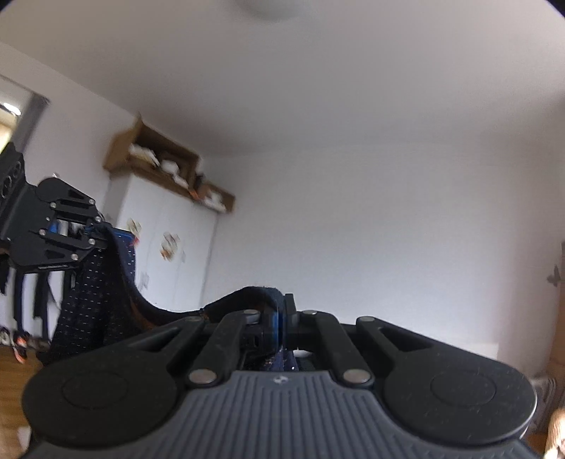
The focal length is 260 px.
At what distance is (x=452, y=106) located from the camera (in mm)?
1452

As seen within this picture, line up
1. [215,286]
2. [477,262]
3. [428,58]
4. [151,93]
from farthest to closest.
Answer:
1. [215,286]
2. [151,93]
3. [477,262]
4. [428,58]

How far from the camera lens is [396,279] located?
1.822 metres

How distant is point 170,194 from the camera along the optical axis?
229.4cm

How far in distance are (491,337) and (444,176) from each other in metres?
1.316

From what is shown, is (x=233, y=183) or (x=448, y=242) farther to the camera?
(x=233, y=183)

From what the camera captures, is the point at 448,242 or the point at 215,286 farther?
the point at 215,286

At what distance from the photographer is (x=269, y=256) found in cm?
240.4

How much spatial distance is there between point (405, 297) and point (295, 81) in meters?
1.778

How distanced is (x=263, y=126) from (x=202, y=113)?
600mm

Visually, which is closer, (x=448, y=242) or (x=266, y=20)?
(x=266, y=20)

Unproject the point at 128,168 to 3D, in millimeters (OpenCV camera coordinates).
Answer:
(-1283, -599, 1937)

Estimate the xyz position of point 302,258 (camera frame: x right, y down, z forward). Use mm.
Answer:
(193, 170, 2245)

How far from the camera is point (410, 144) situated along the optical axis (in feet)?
6.631

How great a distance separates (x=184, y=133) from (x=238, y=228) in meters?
1.231

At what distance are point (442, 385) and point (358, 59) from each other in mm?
1818

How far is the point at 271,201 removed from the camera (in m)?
2.549

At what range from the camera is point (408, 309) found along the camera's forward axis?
5.613ft

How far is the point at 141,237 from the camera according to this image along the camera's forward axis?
204.0 centimetres

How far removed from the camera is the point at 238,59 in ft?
5.033

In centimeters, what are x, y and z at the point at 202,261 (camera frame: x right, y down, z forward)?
(-79.4, 23.0, 267.1)

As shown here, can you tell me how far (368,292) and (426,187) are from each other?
3.171 ft

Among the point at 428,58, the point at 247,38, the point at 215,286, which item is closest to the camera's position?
the point at 428,58
